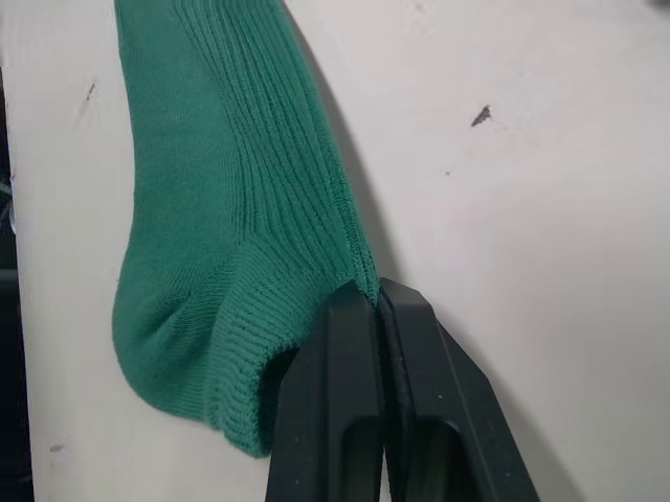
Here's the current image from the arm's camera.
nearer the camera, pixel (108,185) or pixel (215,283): Pixel (215,283).
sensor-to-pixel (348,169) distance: 116mm.
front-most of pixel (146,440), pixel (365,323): Pixel (365,323).
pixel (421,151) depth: 111mm.
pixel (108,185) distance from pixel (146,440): 90mm.
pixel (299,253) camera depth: 102mm.
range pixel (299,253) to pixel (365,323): 34mm.
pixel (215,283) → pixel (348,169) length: 48mm.
